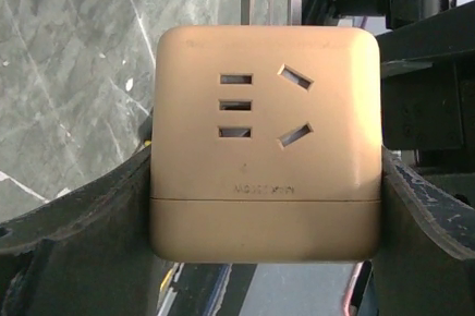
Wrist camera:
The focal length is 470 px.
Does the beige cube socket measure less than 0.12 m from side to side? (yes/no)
Yes.
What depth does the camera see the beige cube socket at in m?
0.111
